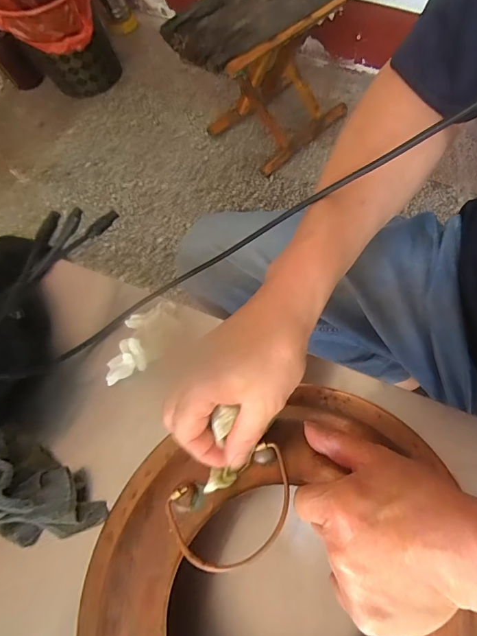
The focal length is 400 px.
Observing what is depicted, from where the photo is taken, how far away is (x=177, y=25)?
33.01 inches

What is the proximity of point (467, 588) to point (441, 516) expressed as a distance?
0.139 feet

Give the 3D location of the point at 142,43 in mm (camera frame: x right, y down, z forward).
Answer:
(-284, -909, 1376)

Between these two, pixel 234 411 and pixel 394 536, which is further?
pixel 234 411

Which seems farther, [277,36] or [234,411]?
[277,36]

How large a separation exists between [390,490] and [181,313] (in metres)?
0.246

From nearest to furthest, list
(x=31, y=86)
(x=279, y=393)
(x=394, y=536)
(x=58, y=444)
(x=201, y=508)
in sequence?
(x=394, y=536) < (x=279, y=393) < (x=201, y=508) < (x=58, y=444) < (x=31, y=86)

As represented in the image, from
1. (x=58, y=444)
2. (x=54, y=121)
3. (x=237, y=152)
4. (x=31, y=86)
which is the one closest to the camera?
(x=58, y=444)

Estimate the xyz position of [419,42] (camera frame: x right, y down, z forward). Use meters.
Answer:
(0.143, -0.215, 0.274)

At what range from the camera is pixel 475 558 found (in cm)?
20.7

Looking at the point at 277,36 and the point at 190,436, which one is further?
the point at 277,36

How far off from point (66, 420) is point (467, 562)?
339mm

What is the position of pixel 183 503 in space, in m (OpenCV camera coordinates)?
(-0.031, 0.128, 0.300)

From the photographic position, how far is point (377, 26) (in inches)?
37.26

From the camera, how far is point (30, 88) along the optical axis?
1.392 m

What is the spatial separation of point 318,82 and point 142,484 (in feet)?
3.743

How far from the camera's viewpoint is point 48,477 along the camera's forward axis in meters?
0.361

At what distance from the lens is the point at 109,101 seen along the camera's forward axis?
1264 mm

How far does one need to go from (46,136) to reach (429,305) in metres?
1.224

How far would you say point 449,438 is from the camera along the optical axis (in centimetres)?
30.8

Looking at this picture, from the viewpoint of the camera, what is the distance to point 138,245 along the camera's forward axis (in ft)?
3.386

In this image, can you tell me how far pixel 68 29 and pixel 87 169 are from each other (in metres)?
0.358

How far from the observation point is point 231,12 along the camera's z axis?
0.831 metres
